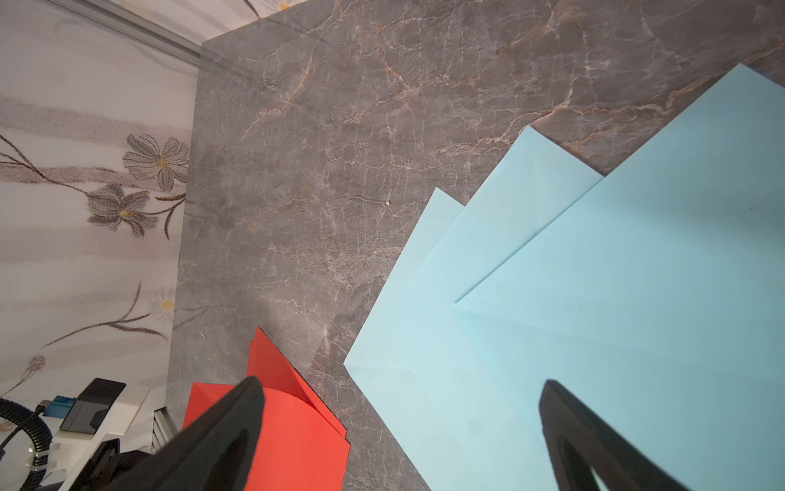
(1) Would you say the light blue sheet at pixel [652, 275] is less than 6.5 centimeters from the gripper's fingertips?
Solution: no
